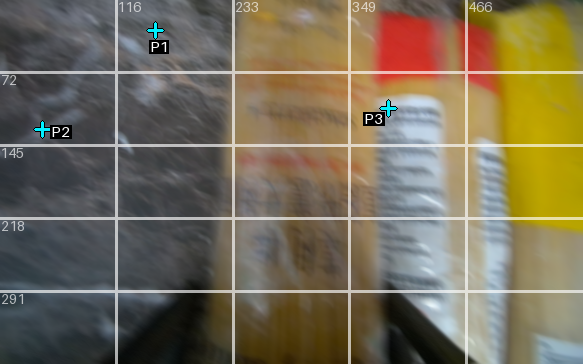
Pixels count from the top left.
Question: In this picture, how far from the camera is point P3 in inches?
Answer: I'd estimate 4.2 inches.

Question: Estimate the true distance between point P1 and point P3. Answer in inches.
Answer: Around 5.2 inches.

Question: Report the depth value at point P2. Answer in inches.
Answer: The depth is 3.7 inches.

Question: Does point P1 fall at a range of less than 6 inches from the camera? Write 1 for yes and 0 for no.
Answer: 1

